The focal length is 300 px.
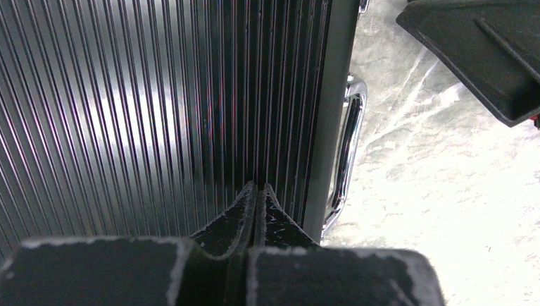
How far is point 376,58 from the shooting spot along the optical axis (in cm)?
19.5

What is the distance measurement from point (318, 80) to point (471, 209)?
216 mm

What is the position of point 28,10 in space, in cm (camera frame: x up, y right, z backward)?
(5.8, -9.8, -12.3)

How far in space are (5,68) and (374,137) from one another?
0.21m

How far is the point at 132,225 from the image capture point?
0.17m

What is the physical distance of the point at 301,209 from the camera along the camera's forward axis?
189 mm

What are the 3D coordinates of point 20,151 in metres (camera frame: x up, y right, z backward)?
(0.001, -0.117, -0.143)

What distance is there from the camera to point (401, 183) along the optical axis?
24.6 cm

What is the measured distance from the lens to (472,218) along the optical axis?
278 mm

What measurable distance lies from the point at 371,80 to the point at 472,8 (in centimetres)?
7.0

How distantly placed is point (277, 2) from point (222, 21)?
0.03 meters

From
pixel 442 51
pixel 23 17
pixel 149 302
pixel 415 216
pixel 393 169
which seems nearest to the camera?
pixel 149 302

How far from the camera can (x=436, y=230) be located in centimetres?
27.8

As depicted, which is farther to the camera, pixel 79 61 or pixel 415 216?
pixel 415 216

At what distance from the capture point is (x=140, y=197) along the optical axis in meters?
0.16

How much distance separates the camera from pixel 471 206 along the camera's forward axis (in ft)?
0.89

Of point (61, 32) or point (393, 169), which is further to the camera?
point (393, 169)

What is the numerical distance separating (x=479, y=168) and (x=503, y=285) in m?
0.18

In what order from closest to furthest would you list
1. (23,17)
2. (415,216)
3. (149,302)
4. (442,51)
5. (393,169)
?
(149,302) → (23,17) → (442,51) → (393,169) → (415,216)

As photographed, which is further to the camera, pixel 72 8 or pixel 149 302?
pixel 72 8

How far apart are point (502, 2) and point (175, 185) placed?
177mm

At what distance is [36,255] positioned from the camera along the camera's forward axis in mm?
33

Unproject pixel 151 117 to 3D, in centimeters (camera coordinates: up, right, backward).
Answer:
(1.7, -5.7, -14.8)
